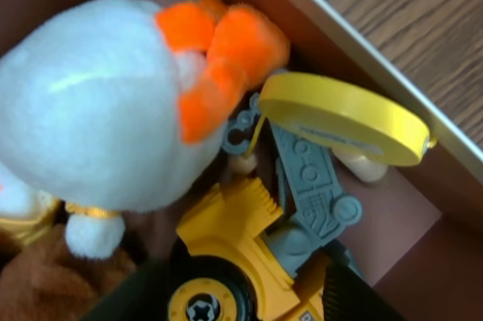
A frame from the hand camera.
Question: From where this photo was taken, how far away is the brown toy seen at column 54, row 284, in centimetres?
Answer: 12.7 centimetres.

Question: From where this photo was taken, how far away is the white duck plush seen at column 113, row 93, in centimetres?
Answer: 11.1 centimetres.

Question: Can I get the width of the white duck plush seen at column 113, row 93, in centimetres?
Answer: 7.2 centimetres.

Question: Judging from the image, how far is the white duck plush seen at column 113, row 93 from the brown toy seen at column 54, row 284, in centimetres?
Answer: 7.0 centimetres.

